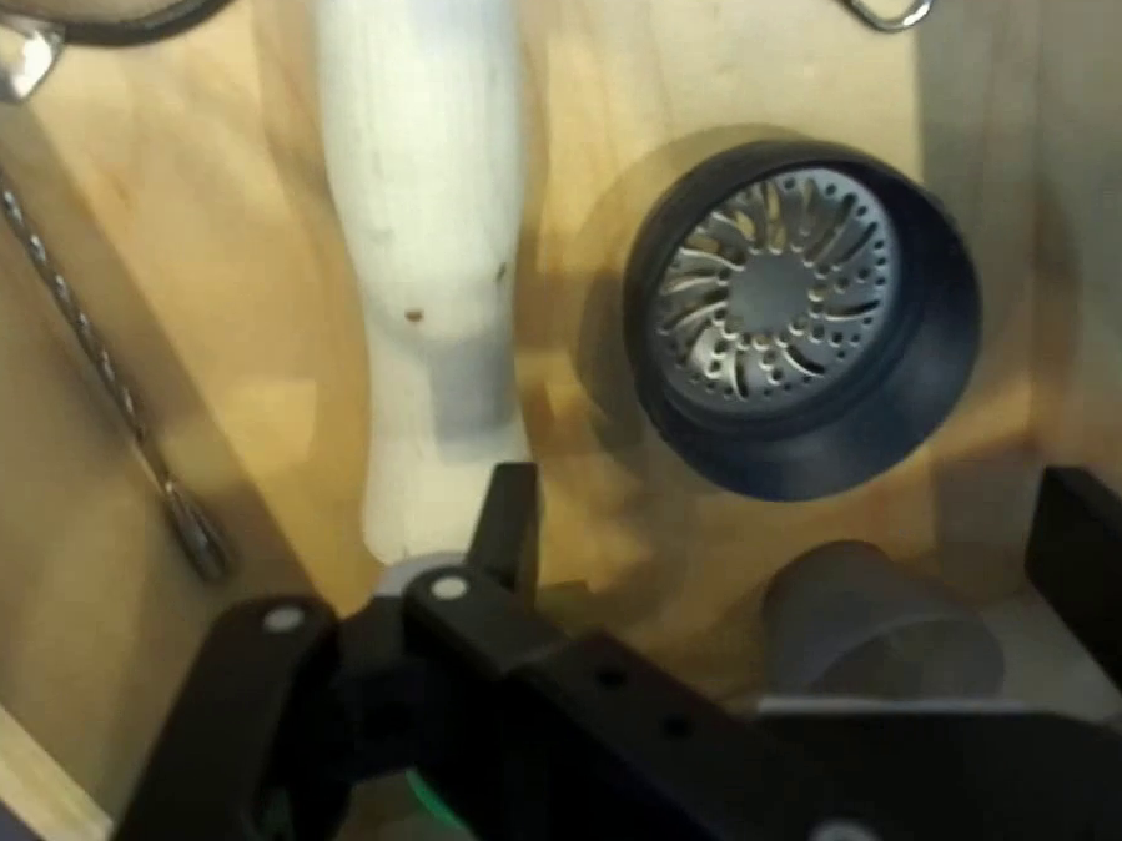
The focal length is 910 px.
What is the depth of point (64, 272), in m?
0.199
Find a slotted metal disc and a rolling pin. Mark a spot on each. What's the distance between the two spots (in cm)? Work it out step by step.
Slotted metal disc: at (779, 287), depth ≈ 23.4 cm
Rolling pin: at (418, 44), depth ≈ 15.6 cm
Offset across the image ≈ 8.2 cm
Depth offset = 23.4 - 15.6 = 7.8 cm
Straight-line distance = sqrt(offset across the image^2 + depth offset^2) = sqrt(8.2^2 + 7.8^2) = 11.3 cm
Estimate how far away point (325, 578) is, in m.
0.256
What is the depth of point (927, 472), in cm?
29.0
